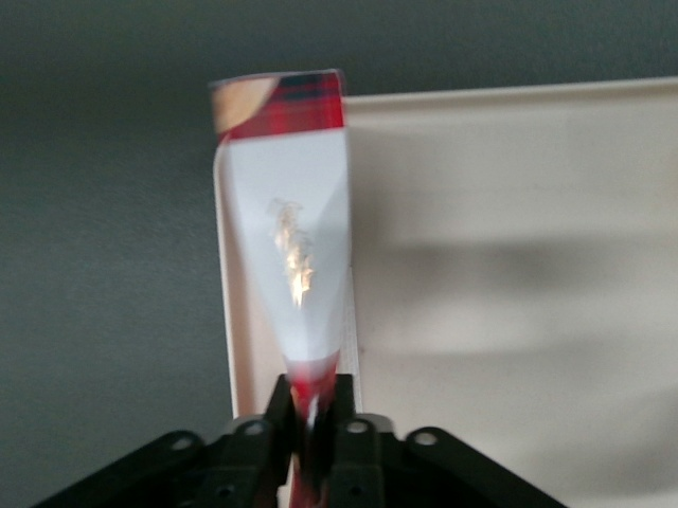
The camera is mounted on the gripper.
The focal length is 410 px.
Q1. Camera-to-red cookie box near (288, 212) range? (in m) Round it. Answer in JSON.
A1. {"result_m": 0.12}

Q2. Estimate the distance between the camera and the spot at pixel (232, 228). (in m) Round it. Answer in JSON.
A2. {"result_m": 0.22}

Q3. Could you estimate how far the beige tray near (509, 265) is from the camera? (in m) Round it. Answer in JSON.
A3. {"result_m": 0.22}

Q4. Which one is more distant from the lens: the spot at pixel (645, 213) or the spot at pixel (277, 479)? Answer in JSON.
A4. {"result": "spot at pixel (645, 213)"}

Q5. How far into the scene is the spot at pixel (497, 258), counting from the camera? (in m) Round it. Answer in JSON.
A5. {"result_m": 0.22}

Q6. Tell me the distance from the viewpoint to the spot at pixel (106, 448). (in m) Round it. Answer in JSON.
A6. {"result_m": 0.23}

